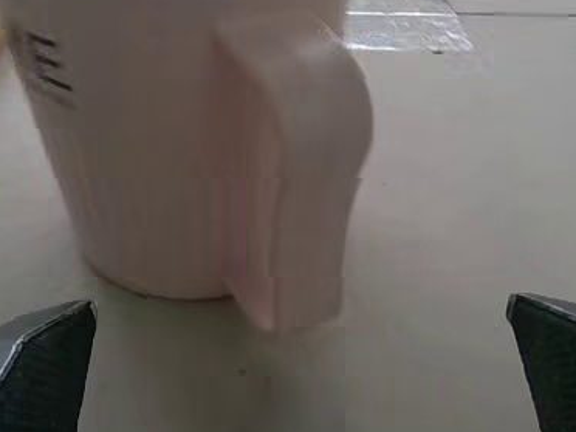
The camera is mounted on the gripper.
For the spot at <174, 316> and the spot at <335, 41>, how much farther from the camera is the first?
3.9 cm
Estimate depth: the spot at <2, 392>.
6.5 cm
Along the viewing direction, how far away is the spot at <462, 223>?
17.3 cm
What is the true 3D distance from the spot at <462, 223> to the spot at <454, 223>?
0.2 cm
At what distance from the camera does the spot at <260, 338> appear?
14.6 cm
Distance of the spot at <454, 223> from the lens?
17.3 cm
